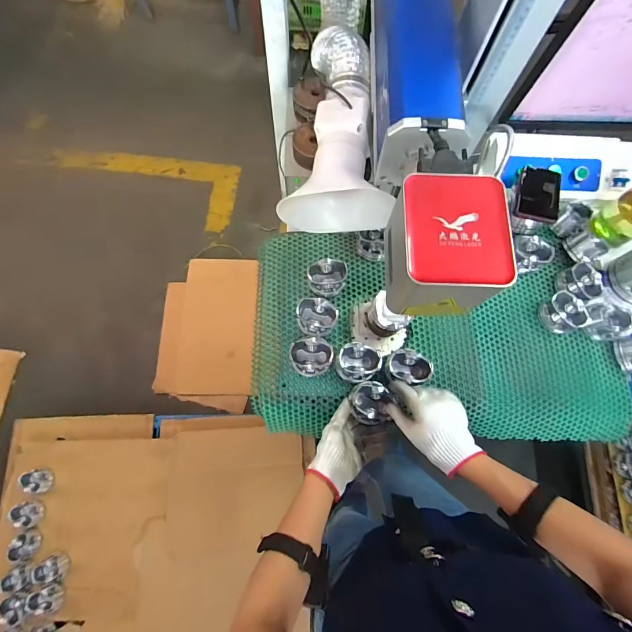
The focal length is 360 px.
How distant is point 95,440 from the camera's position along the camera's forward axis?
1.170 metres

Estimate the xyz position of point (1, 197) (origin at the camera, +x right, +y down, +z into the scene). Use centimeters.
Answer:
(-153.1, -57.6, 172.9)

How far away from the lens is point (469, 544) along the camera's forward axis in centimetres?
44.1

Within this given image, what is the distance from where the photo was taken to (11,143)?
69.62 inches

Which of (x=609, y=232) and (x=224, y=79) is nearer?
(x=609, y=232)

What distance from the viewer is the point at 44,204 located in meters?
1.888

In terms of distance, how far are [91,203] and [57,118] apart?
0.587 metres

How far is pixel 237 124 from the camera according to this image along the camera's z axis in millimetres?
2313

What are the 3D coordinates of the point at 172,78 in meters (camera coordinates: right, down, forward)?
(-0.872, -1.440, 2.153)

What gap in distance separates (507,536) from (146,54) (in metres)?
2.704

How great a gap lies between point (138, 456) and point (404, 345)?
0.983m

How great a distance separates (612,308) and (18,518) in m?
1.612

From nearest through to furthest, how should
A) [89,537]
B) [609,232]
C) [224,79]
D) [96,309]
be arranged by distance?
[609,232], [89,537], [96,309], [224,79]

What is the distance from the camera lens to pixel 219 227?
1.628 metres

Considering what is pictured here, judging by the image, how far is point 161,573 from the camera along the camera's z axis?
1043 millimetres

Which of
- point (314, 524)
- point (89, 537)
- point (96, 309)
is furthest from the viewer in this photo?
point (96, 309)

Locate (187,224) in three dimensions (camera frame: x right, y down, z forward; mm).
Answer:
(-756, -537, 2094)

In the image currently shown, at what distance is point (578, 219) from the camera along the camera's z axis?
29.68 inches

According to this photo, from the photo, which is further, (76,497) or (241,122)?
(241,122)

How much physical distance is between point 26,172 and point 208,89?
44.30 inches

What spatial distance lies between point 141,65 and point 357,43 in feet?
6.982

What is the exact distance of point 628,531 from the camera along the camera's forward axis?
1.105m

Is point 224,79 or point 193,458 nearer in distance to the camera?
point 193,458
